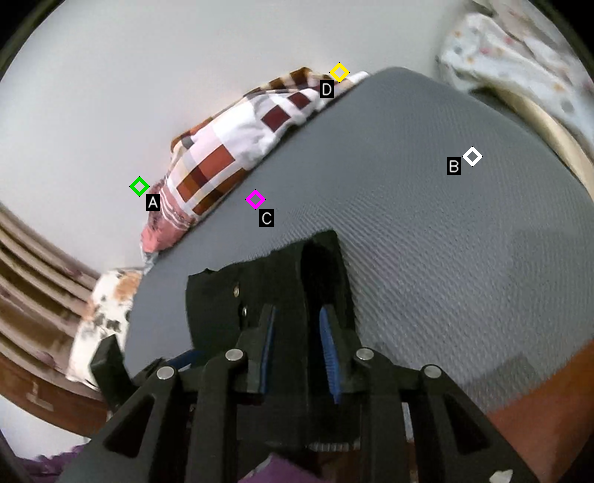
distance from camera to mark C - 0.43 meters
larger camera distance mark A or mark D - Mark A
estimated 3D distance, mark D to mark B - 0.42 meters
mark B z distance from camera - 0.18 meters
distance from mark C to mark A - 0.50 meters
